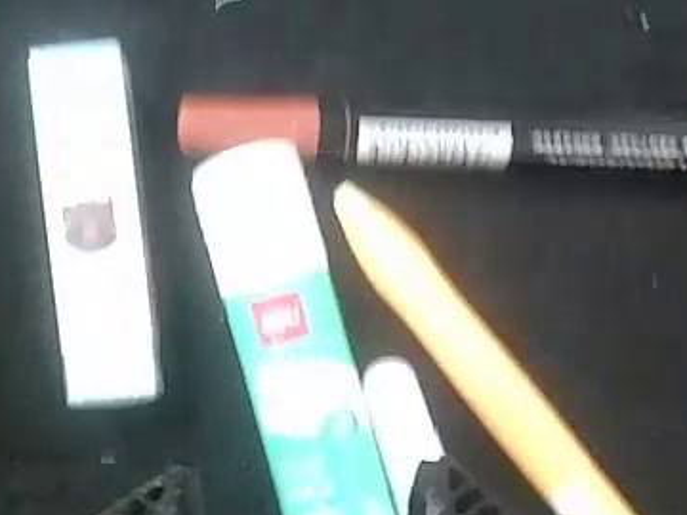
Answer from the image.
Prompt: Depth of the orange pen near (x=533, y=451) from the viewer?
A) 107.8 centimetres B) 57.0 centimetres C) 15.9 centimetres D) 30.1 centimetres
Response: C)

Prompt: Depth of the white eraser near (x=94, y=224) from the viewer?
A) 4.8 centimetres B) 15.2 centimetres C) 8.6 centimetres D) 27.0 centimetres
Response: B)

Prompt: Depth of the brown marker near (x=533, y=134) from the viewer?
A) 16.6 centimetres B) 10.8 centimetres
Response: A)

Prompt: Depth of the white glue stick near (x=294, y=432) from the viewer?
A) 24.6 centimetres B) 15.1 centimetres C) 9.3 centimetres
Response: B)

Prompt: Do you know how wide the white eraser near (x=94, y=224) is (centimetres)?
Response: 1.7 centimetres.

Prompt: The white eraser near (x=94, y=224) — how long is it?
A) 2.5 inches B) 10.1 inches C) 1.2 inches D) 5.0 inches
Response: A)

